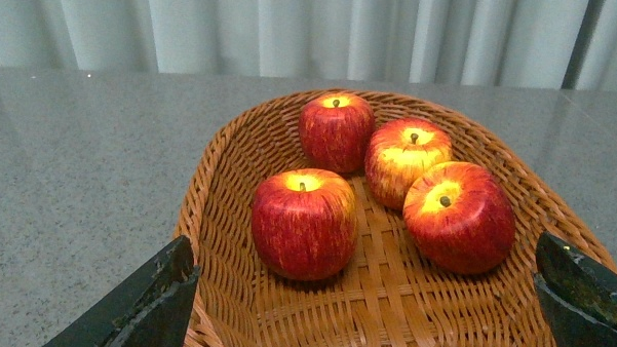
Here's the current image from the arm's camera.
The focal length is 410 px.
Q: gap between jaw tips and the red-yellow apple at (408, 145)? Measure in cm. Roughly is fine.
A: roughly 22cm
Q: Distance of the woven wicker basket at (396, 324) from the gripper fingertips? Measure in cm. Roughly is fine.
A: Distance is 17cm.
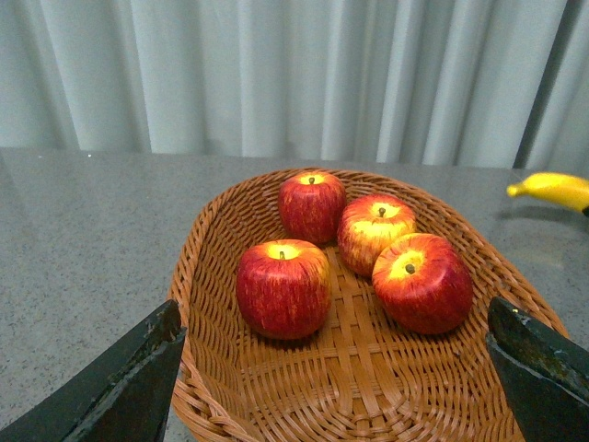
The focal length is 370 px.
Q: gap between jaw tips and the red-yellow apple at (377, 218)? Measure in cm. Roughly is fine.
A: roughly 22cm
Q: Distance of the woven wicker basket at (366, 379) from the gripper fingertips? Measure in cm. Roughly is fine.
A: Distance is 17cm.
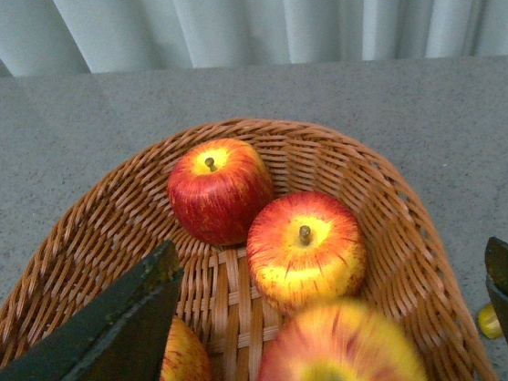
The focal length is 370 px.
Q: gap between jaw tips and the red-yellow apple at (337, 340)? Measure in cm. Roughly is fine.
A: roughly 6cm
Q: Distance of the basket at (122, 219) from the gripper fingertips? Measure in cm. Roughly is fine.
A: Distance is 21cm.
